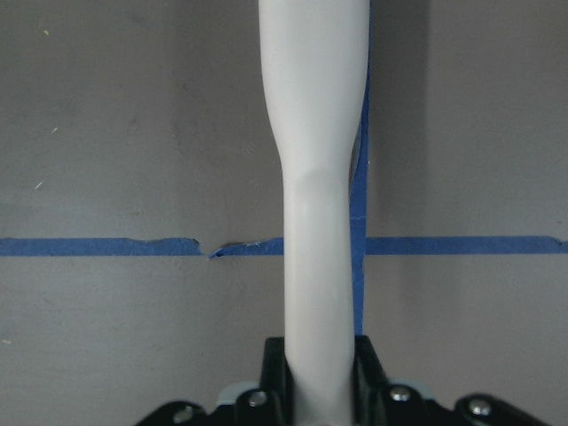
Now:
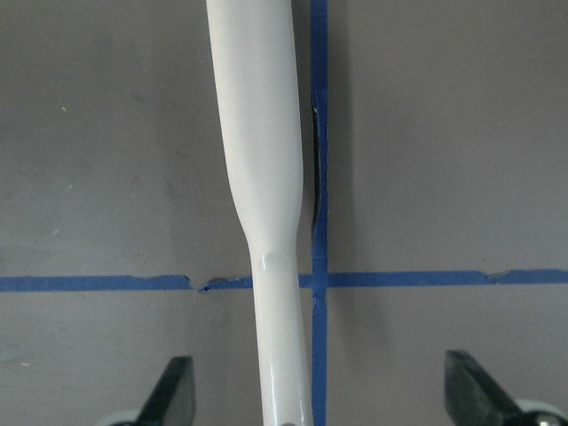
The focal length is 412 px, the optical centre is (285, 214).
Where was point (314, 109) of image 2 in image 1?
hidden
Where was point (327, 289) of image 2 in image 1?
[365, 257]
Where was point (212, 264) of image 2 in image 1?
[226, 225]
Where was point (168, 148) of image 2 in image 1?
[173, 81]
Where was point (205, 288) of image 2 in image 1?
[218, 254]
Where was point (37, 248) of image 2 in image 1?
[18, 204]
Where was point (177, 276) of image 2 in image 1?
[185, 239]
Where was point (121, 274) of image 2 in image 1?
[117, 237]
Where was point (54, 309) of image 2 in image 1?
[39, 277]
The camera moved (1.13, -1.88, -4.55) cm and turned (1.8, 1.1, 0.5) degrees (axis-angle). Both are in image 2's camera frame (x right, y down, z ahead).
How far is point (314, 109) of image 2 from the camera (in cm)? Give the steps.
Match in image 1: hidden, so can't triangulate
Depth by eye ≈ 24.5 cm
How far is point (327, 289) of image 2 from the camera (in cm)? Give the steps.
Match in image 1: (365, 257)
Lens distortion: small
With the camera's turn undone = (365, 257) rotated by (-1.8, -1.1, -0.5) degrees = (358, 269)
Disparity in x = 358 - 327 = 31 px
Pixels from centre = 358 - 285 = 73 px
Depth = (focal length * move right - pixels from centre * move ahead) / disparity = (412 * 1.13 - 73 * (-4.55)) / 31 = (465.56 - (-332.15)) / 31 = 797.71 / 31 = 25.7 cm
